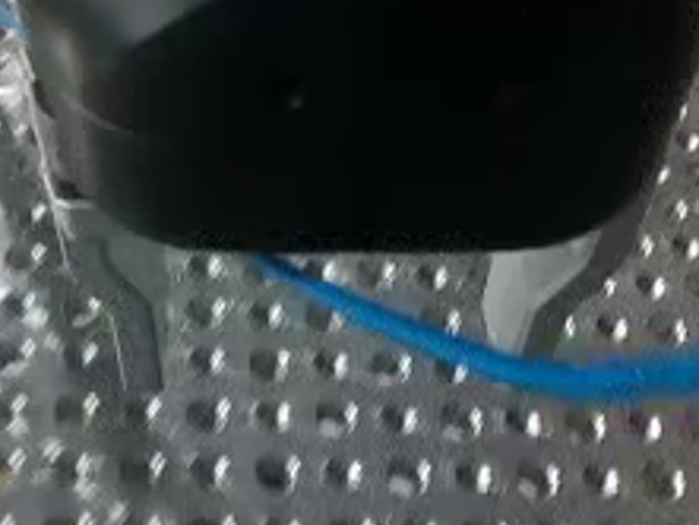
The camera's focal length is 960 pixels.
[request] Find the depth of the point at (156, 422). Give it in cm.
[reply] 20
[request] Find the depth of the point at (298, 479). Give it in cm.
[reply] 20
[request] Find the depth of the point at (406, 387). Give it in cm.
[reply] 22
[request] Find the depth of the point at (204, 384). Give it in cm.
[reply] 21
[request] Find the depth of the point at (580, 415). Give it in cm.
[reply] 22
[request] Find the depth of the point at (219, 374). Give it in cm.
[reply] 21
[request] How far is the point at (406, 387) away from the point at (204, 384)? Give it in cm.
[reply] 5
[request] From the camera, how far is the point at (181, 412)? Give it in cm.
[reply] 20
